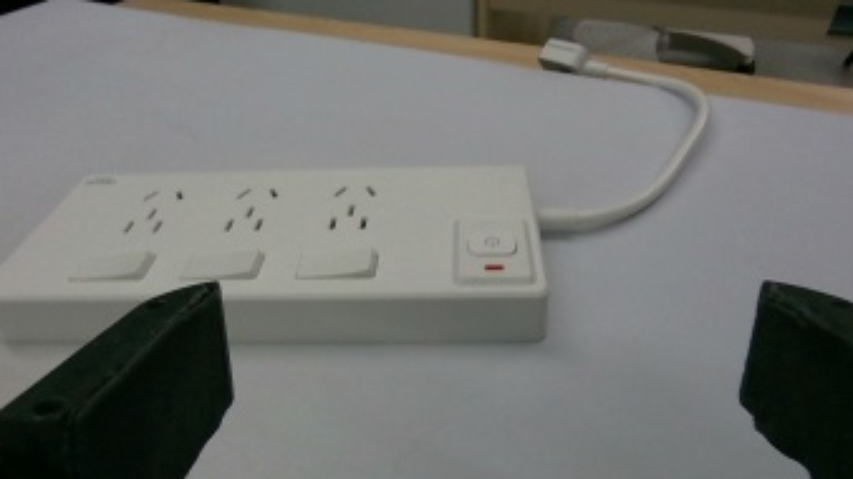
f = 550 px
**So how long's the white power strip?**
21.1 cm

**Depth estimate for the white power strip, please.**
20.7 cm

